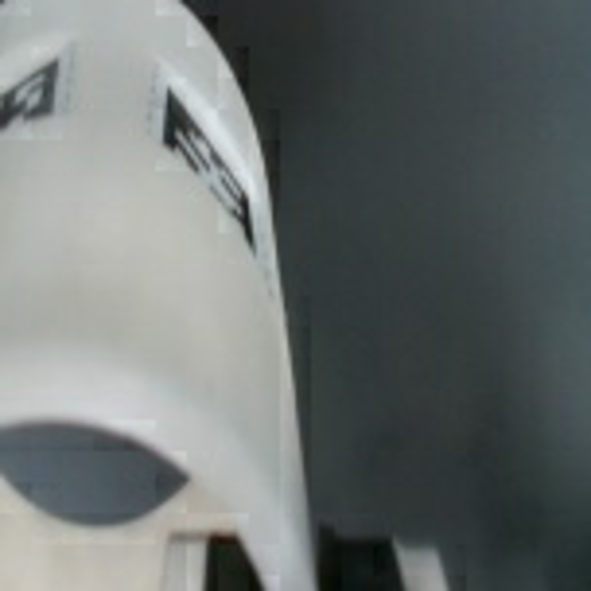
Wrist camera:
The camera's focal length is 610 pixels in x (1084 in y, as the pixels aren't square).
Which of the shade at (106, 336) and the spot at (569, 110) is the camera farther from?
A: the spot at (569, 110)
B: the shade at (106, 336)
A
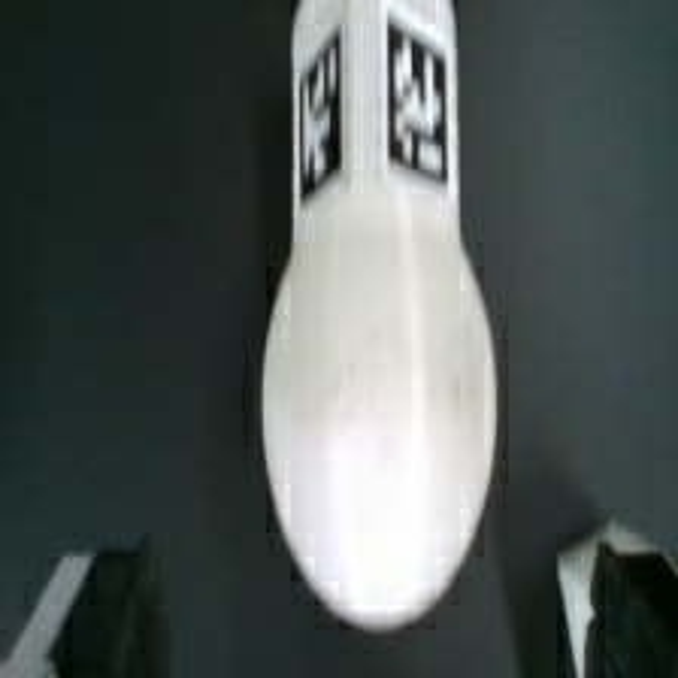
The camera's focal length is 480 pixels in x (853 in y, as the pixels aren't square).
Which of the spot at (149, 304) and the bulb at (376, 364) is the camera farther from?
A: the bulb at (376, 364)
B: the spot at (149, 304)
B
